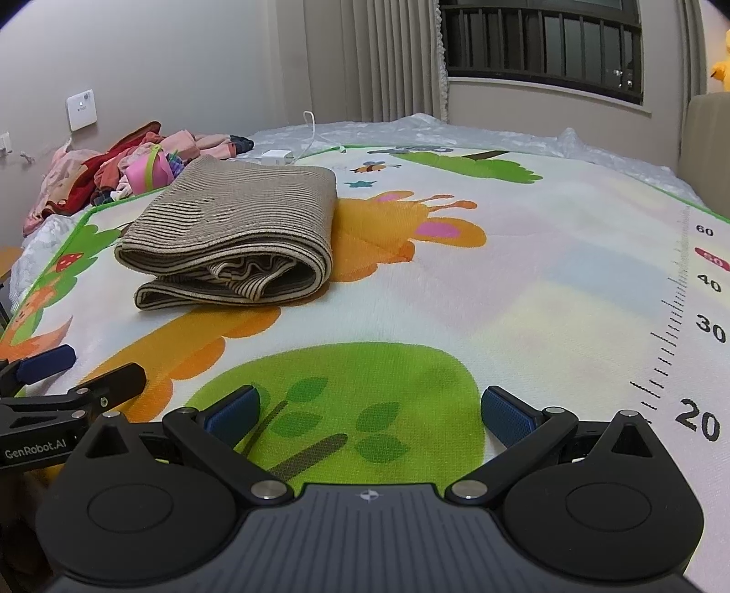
[INFO] nearer to lens (the spot at 628,287 / the spot at 658,355): the spot at 658,355
[INFO] Euclidean distance the spot at 534,140 to the spot at 488,474: 1.04 m
[INFO] the spot at 534,140 distance from viewpoint: 0.83 m
[INFO] distant one of the spot at 488,474, the spot at 461,300: the spot at 461,300
[INFO] direct distance the spot at 628,287–the spot at 461,300: 0.14 m
[INFO] the spot at 658,355 / the spot at 391,149 distance: 0.64 m
[INFO] greater camera distance (the spot at 308,299, the spot at 391,149): the spot at 391,149
